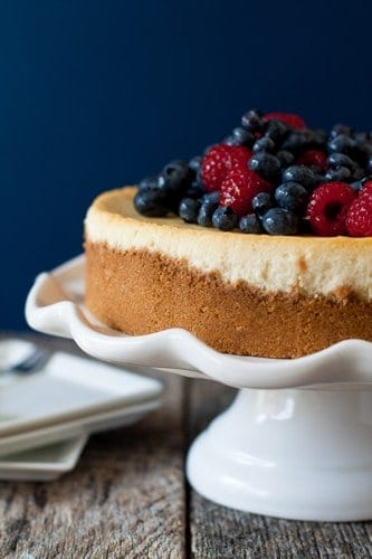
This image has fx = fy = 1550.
Depth estimate for the raspberry at (330, 208), please. Measure in meters. Just the number.
Answer: 0.605
Quick one: depth of the blueberry at (280, 221), in meters? Just the number.
Answer: 0.601
Where along the depth axis is the point at (282, 267), counting from the camera, in meters? Just the number.
Answer: 0.586
What's the depth to the point at (298, 460), in meters? Just the number.
Answer: 0.646
distance camera the point at (306, 148)
Measure in meters. Just the number.
Answer: 0.662
How far does the point at (296, 463) lie from the point of view of this shot, in meters? Just the number.
Answer: 0.645
